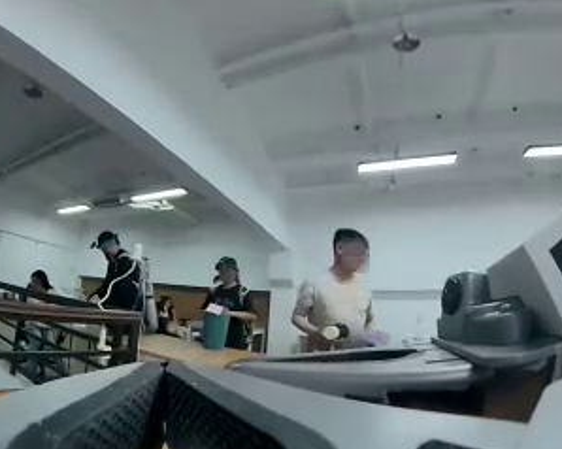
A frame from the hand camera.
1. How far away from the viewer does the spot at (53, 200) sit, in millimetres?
about 4740mm
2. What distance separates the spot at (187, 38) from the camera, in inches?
about 88.9in
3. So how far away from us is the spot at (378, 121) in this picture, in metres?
about 3.882m
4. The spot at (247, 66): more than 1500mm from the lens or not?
yes
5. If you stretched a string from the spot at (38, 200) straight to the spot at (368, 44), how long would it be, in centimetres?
about 628.5cm
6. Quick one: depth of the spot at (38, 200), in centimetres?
about 445.3cm
